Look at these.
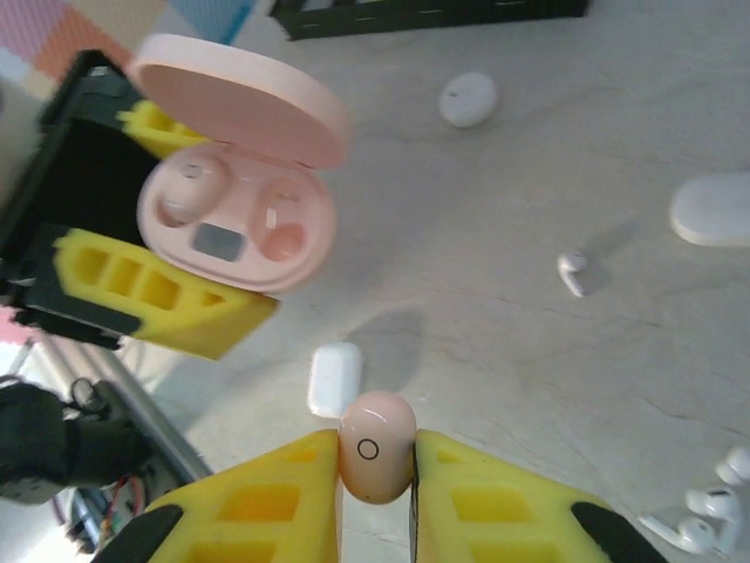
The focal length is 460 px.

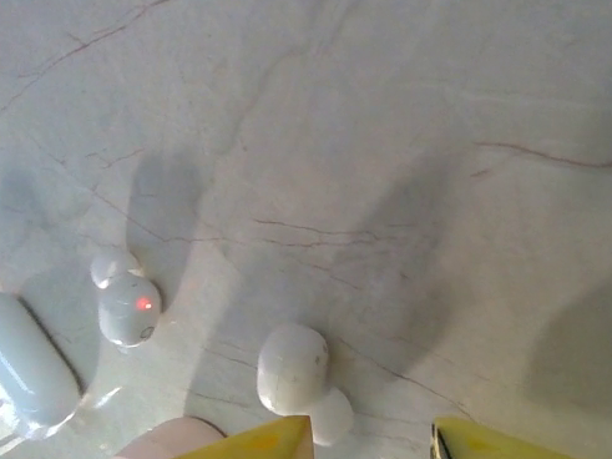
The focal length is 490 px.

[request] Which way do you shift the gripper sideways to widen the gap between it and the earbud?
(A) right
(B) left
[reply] (A) right
